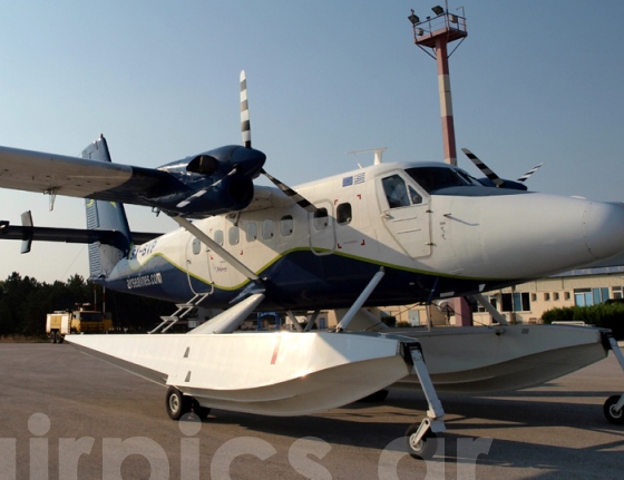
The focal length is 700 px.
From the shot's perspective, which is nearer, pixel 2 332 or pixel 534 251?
pixel 534 251

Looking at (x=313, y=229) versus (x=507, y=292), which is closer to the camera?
(x=313, y=229)

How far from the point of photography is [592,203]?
321 inches

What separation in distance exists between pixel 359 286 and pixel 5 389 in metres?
7.84

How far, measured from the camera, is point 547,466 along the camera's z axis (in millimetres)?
7056

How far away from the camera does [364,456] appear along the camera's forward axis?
24.4 ft

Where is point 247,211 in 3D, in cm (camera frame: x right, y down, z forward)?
(-103, -46, 1097)

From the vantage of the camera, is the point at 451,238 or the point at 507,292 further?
the point at 507,292

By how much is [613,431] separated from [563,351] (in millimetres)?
1116

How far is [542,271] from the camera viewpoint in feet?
27.6

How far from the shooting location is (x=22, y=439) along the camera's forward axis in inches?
308

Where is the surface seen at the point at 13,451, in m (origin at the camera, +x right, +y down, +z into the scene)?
(-3.12, 2.22, 7.08)

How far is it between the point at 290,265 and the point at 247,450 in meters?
3.27

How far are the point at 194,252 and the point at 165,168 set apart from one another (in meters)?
2.64

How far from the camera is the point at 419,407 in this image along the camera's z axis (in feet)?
38.0

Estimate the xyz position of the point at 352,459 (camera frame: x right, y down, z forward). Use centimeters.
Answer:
(38, 221, 727)

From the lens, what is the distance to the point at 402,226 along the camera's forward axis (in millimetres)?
9161

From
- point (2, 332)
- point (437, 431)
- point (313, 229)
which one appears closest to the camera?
point (437, 431)

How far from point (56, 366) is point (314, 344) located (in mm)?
14396

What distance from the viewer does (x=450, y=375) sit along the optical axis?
10.4 meters

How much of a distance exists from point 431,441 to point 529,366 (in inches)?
126

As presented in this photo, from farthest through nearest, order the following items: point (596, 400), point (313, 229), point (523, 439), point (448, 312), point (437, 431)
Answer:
point (448, 312) → point (596, 400) → point (313, 229) → point (523, 439) → point (437, 431)

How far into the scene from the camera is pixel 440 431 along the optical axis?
7033 millimetres
